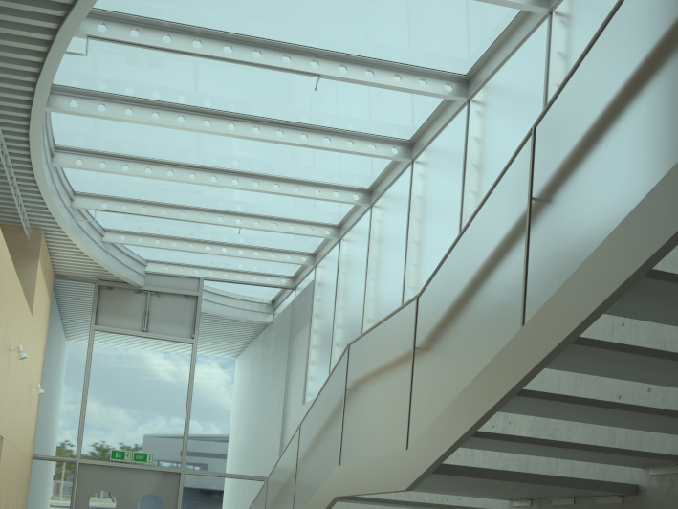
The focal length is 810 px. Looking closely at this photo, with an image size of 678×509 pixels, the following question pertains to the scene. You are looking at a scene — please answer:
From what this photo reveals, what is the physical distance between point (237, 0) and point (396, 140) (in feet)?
10.9

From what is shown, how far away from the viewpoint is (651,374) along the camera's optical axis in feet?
12.9

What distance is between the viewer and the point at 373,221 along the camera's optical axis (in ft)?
40.9

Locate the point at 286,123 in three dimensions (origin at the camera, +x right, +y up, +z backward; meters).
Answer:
(-0.64, 1.54, -10.70)

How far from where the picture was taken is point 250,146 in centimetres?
1141

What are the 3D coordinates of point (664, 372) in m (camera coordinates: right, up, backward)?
(1.57, -0.56, -3.88)

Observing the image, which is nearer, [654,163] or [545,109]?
[654,163]

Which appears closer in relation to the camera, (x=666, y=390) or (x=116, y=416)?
(x=666, y=390)

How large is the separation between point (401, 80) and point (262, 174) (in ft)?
11.2

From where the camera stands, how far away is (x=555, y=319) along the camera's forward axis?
3484mm

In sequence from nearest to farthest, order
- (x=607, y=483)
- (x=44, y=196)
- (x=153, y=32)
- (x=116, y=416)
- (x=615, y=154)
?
(x=615, y=154), (x=607, y=483), (x=153, y=32), (x=44, y=196), (x=116, y=416)

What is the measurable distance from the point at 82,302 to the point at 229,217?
13.8 ft

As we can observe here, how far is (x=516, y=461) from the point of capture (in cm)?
668

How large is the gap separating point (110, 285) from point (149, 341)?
1.30m

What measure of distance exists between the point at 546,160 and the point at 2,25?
228 inches

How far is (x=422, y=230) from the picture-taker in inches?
404

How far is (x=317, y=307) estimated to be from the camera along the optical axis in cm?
1517

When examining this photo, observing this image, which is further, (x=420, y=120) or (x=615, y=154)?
(x=420, y=120)

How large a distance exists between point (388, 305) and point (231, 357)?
6406 millimetres

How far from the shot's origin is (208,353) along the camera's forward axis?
16472mm

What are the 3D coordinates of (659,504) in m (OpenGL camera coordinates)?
(2.00, -1.52, -4.83)

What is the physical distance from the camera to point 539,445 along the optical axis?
173 inches

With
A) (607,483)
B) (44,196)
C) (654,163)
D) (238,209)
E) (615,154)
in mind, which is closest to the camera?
(654,163)
